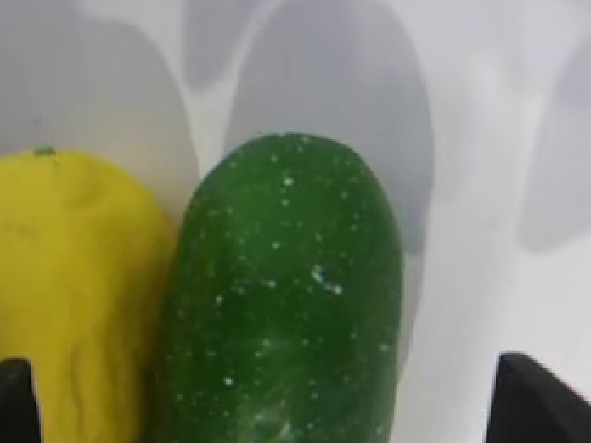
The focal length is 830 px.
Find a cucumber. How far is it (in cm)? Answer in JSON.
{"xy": [279, 362], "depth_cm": 13.5}
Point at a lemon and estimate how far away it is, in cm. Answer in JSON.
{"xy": [51, 243], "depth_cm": 15.2}
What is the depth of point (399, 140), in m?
0.154
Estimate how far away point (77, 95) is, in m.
0.183
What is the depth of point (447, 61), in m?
0.146
